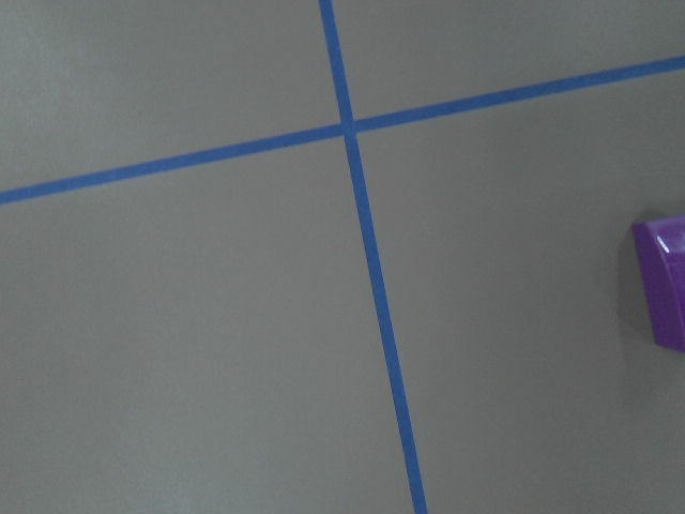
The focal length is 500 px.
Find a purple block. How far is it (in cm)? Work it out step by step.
Position in the image: (659, 240)
Edge pixels: (658, 220), (658, 344)
Apparent size = 344 - 220 = 124 px
Actual size ≈ 9.4 cm
Depth = focal length * actual size / apparent size = 500 * 9.4 / 124 = 37.9 cm
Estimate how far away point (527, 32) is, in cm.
38.3
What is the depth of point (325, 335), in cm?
38.6
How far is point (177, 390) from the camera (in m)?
0.39
